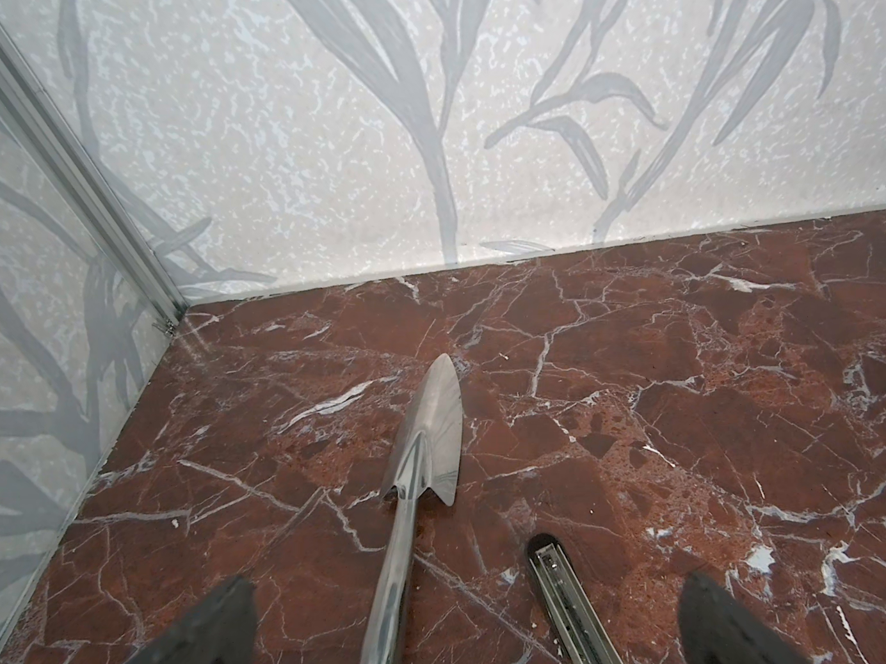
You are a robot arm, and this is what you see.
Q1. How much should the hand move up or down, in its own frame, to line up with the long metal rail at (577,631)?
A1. down by 16.8cm

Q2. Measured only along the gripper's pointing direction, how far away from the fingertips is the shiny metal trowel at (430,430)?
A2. ~24.2cm

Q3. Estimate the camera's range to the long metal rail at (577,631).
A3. ~25.9cm

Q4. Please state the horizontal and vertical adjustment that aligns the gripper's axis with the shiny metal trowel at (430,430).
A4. left by 2.6cm, then down by 13.3cm

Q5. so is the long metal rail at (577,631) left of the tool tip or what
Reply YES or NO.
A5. NO

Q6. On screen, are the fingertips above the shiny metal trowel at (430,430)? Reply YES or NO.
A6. NO

